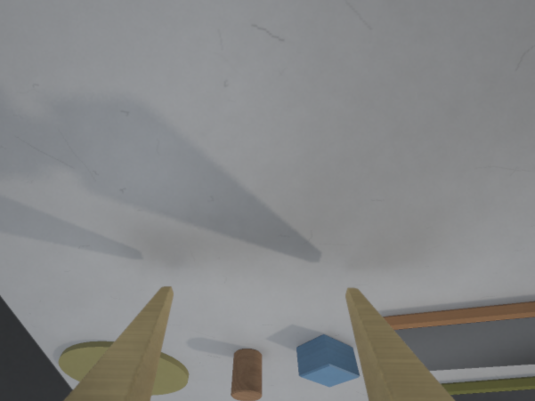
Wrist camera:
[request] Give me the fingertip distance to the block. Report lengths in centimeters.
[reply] 7.7 cm, roughly.
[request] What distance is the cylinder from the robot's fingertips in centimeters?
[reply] The gap is 8.9 cm.
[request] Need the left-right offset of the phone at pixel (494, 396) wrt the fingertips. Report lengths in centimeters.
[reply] Should be 18.8 cm right.
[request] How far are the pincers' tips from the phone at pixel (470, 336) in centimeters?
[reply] I estimate 12.9 cm.
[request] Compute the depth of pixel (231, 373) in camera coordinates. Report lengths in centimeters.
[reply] Depth: 22.6 cm.
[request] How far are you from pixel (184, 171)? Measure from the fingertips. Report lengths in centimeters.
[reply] roughly 6.3 cm
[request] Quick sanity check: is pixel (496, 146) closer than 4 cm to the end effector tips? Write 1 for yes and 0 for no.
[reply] 0
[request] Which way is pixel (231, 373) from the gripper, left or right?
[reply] Left.
